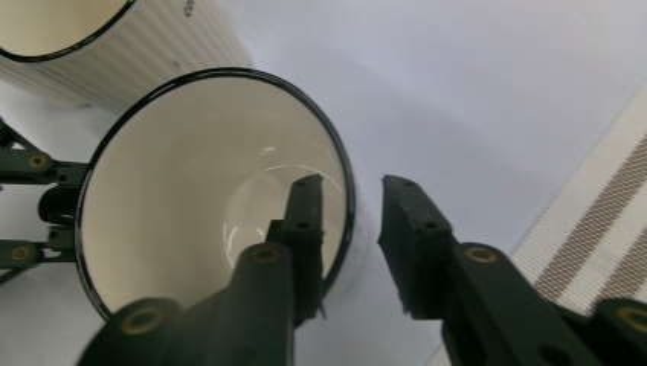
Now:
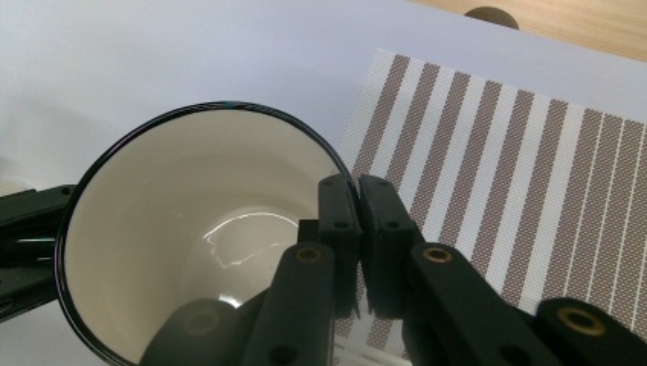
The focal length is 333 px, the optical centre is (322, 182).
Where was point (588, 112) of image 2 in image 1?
out of view
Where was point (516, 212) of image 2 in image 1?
out of view
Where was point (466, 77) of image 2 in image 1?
out of view
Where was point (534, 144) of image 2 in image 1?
out of view
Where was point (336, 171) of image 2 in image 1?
moved
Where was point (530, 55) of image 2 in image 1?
out of view
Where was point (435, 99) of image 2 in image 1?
out of view
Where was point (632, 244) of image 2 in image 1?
out of view
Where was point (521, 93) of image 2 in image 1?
out of view
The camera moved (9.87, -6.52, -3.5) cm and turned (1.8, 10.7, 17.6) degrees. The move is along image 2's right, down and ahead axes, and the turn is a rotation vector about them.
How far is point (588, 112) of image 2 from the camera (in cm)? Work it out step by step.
Same point in image 1: out of view, so can't triangulate
Estimated depth ≈ 22.6 cm
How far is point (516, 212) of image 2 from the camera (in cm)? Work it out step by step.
Same point in image 1: out of view, so can't triangulate
Estimated depth ≈ 21.4 cm
